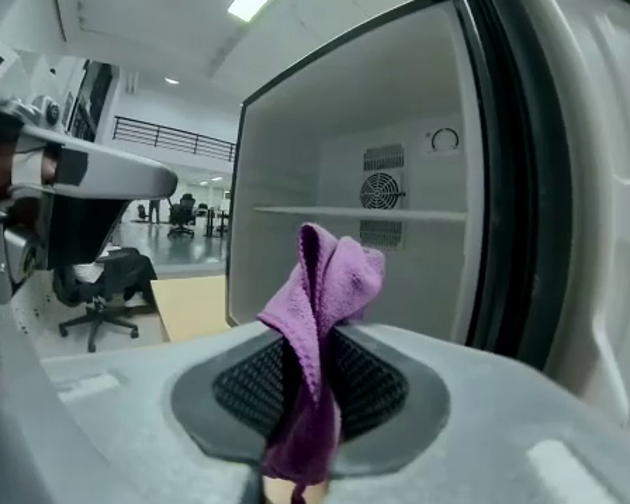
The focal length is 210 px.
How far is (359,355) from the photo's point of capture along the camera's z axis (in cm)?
8.2

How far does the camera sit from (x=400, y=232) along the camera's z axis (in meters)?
0.374

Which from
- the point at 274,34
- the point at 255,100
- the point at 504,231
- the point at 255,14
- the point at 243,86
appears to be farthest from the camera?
the point at 243,86

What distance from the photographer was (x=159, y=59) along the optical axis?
1635 millimetres

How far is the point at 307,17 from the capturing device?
1238 mm

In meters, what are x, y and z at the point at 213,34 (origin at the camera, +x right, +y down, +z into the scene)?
(-1.118, -2.221, 1.390)

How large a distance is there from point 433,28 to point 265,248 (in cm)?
43.7

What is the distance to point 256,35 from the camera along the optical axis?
4.789 ft

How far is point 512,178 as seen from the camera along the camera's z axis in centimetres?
7.3

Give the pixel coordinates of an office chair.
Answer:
[97, 286]

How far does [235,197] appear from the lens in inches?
14.88

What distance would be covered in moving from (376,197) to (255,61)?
275.5 cm

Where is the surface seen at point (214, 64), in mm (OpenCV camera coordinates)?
(-1296, -2274, 1860)

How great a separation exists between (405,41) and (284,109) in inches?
9.41

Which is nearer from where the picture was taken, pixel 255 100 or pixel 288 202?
pixel 255 100

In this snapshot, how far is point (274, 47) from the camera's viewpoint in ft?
5.412

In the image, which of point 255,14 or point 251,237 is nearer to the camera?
point 251,237

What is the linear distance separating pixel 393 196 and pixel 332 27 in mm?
2269
